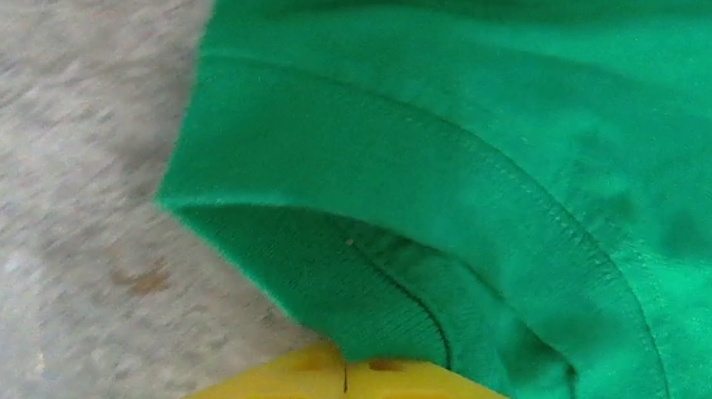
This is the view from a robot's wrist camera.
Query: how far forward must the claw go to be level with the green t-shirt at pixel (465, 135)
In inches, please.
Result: approx. 0.5 in
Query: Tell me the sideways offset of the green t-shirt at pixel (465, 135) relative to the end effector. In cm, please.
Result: right by 2.1 cm
